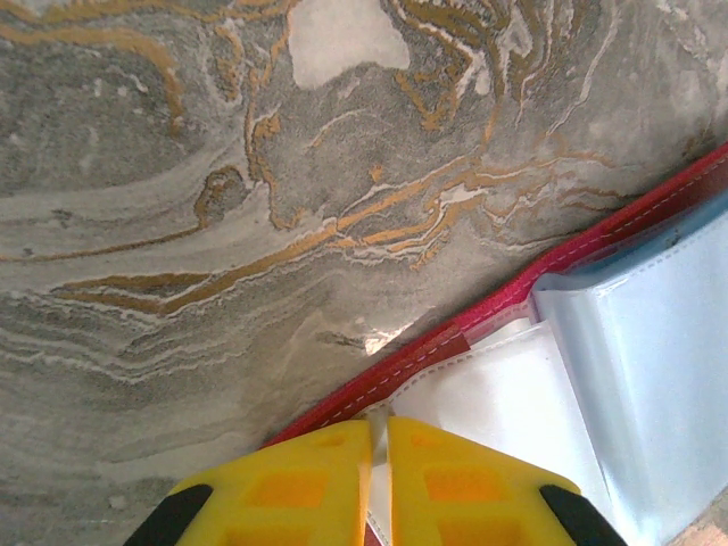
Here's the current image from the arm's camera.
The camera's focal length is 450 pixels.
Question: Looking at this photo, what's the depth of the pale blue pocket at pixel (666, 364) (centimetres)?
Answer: around 10.6 cm

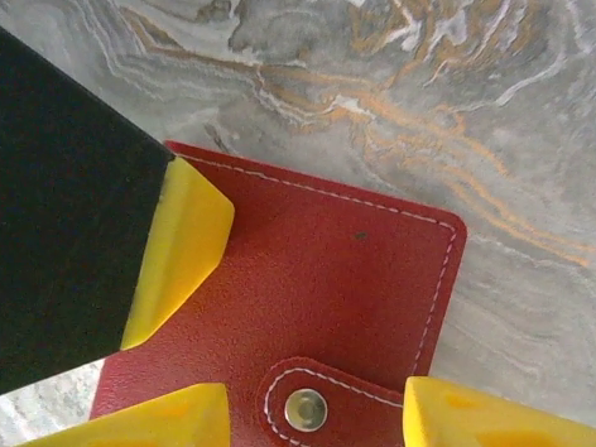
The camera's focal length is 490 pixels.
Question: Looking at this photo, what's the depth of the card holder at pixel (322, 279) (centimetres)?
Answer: around 11.7 cm

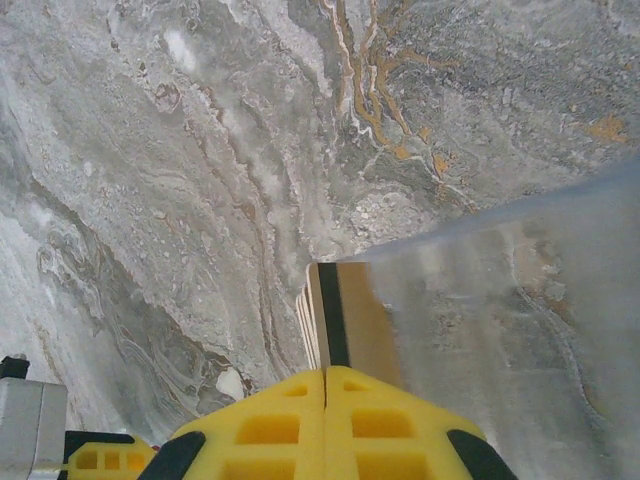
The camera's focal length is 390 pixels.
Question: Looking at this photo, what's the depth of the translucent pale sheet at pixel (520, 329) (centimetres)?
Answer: around 12.6 cm

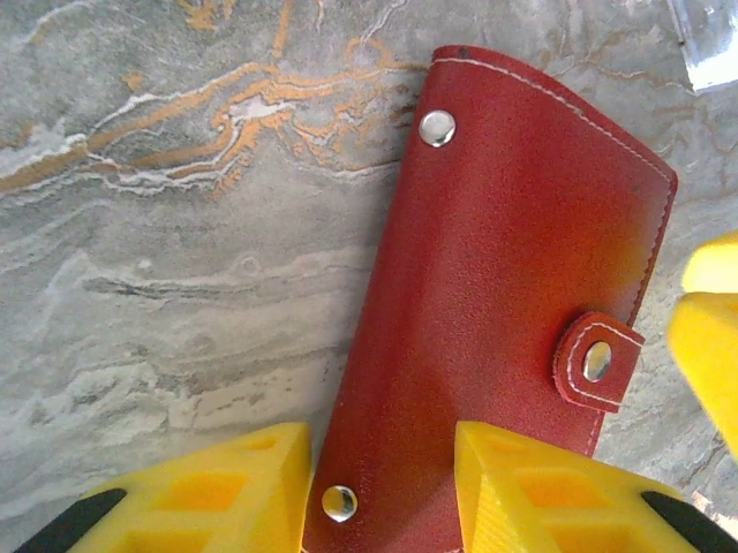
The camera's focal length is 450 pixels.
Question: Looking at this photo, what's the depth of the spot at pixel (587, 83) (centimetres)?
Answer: around 11.6 cm

